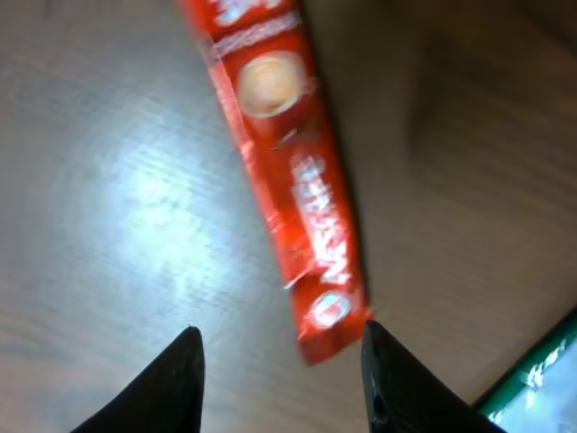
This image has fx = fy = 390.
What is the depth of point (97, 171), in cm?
14.0
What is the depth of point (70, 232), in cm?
15.2
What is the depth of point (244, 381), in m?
0.183
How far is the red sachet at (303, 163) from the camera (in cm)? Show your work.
Actual size ≈ 3.1 cm
Edge pixels: (250, 181), (339, 151)
Apparent size = √((339 - 250)² + (181 - 151)²) = 94 px
Distance from the camera = focal length · actual size / apparent size = 390 · 3.1 / 94 = 12.9 cm
